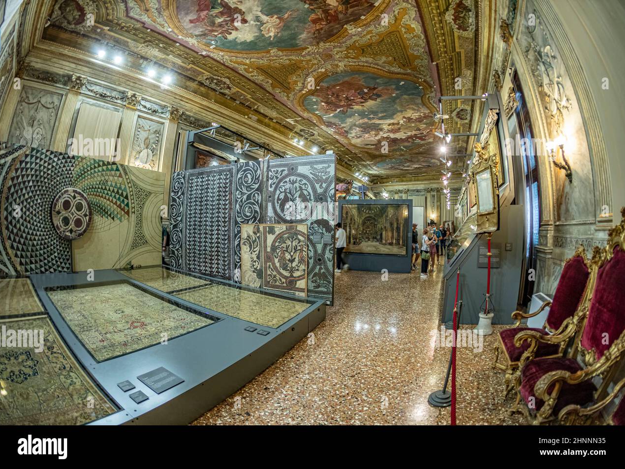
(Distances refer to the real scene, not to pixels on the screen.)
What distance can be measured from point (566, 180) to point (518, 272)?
1.48 metres

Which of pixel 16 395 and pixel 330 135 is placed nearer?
pixel 16 395

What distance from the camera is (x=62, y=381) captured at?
1.94m

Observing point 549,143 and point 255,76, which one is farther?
point 255,76

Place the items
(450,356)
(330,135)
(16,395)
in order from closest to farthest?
(16,395) → (450,356) → (330,135)

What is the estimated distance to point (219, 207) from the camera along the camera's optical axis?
610 centimetres

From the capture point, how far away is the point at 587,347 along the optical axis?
1893 millimetres

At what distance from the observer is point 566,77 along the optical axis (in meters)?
2.79

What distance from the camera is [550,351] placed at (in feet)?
7.41

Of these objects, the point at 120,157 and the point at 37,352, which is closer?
the point at 37,352

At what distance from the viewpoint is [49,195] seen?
18.3ft

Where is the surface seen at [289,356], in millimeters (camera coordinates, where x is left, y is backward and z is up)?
(266, -2990, -1395)

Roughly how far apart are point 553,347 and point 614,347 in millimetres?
825

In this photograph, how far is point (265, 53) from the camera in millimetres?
6874

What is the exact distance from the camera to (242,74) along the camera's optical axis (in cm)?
788

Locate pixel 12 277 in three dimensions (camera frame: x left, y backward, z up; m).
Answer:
(5.74, -5.00, -0.82)

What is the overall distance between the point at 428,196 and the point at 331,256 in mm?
19481

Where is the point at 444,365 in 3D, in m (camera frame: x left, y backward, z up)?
(-1.41, -2.83, -1.41)

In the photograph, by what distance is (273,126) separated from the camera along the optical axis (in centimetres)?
1136

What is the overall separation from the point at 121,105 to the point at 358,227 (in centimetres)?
817

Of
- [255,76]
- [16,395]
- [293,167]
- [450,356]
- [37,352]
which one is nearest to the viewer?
[16,395]

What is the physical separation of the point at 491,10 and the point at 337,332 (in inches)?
244

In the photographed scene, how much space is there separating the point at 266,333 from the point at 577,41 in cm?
417
